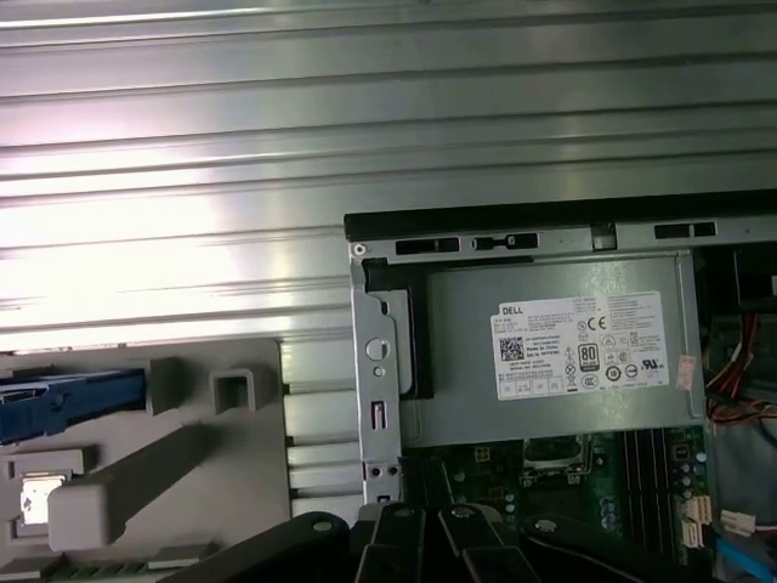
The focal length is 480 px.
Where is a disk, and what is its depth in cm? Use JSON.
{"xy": [58, 403], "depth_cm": 23.7}
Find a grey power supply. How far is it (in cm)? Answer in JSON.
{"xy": [557, 354], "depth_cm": 21.2}
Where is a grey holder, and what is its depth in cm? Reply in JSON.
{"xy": [158, 462], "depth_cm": 28.7}
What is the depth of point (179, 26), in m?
0.376
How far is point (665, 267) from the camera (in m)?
0.214
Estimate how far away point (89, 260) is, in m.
0.367
